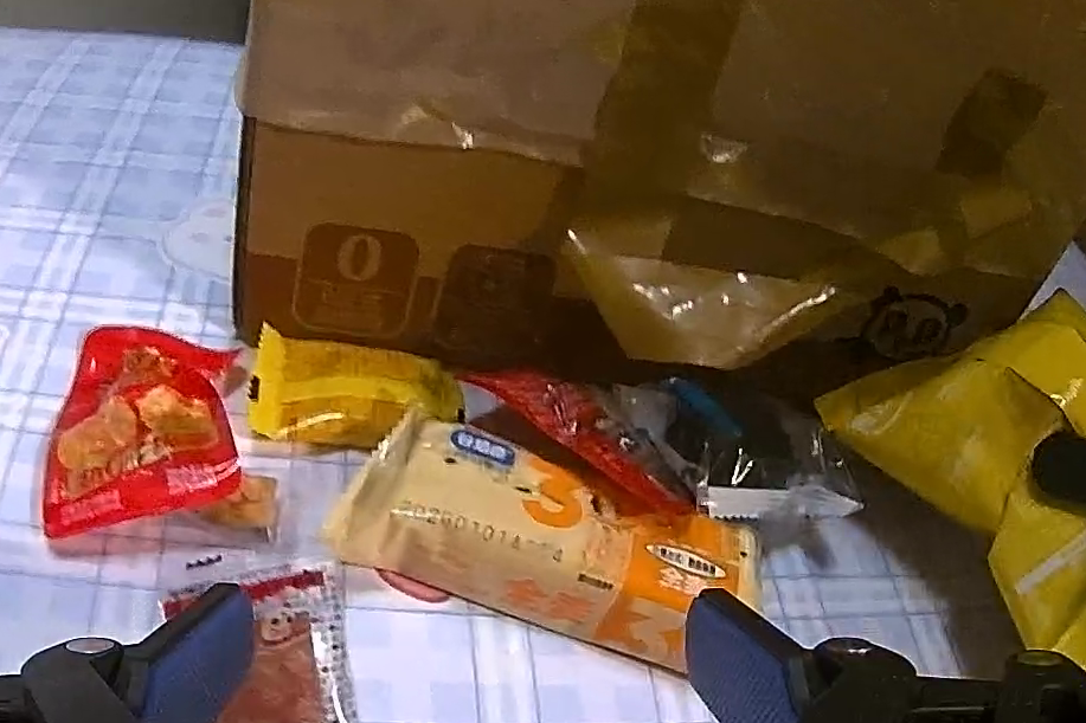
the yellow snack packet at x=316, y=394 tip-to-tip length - 0.07 m.
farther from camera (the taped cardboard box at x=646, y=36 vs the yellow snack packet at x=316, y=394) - The yellow snack packet.
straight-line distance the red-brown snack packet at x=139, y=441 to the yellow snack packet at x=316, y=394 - 0.06 m.
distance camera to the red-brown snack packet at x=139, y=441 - 0.23 m.
